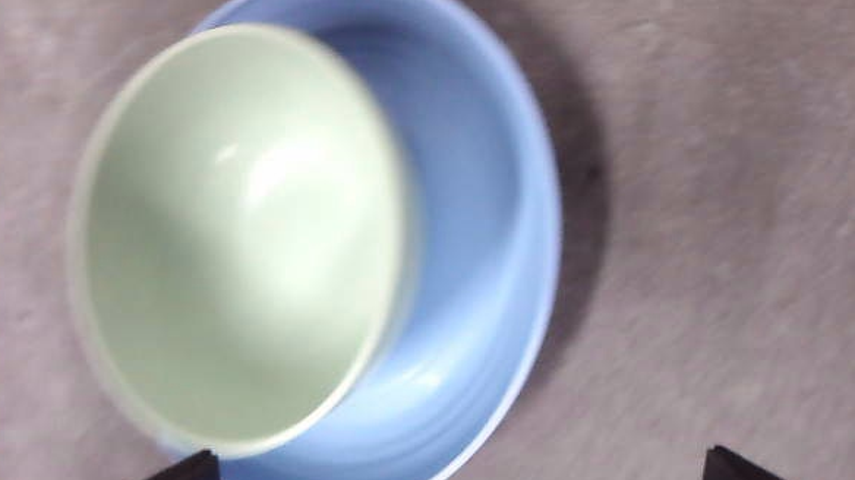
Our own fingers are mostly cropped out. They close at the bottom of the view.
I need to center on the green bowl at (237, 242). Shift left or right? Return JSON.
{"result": "left"}

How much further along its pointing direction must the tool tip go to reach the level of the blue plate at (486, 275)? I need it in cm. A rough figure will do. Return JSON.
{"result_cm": 13}

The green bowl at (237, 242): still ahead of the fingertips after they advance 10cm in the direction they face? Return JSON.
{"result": true}

